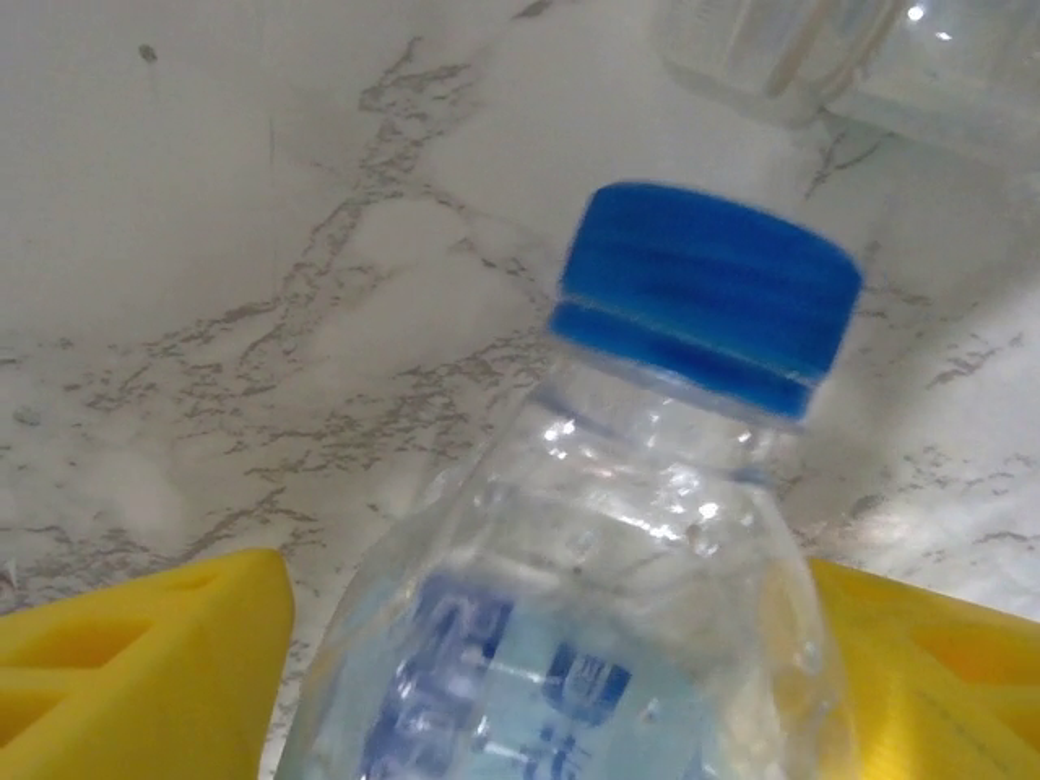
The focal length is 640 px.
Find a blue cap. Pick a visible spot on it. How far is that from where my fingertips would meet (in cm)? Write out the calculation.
Where the fingertips would meet: at (524, 585), depth ≈ 9.5 cm
Blue cap: at (694, 285), depth ≈ 8.9 cm
Forward = object depth − fingertip depth = 8.9 − 9.5 = -0.6 cm
Right of the fingertips ≈ 2.4 cm
Down from the fingertips ≈ -4.4 cm
Straight-line distance = √(forward² + right² + down²) = √((-0.6)² + 2.4² + (-4.4)²) = 5.0 cm
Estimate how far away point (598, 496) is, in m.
0.095
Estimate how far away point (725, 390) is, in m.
0.093
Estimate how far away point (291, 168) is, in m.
0.099
